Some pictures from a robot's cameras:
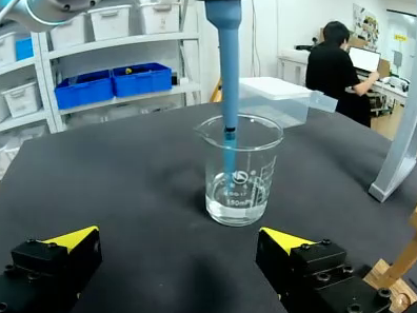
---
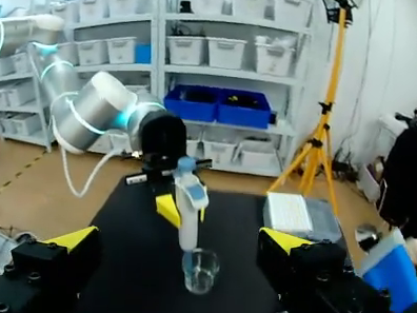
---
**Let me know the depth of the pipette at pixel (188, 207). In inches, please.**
9.4 inches.

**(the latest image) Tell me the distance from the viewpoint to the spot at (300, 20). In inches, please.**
52.5 inches.

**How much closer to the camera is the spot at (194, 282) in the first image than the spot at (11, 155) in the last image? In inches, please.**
71.2 inches.

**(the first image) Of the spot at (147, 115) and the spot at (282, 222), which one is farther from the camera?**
The spot at (147, 115).

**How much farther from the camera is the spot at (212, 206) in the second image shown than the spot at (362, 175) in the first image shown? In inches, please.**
14.3 inches.

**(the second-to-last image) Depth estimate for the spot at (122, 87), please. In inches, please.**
54.6 inches.

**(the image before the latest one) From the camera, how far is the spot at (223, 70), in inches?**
4.9 inches.

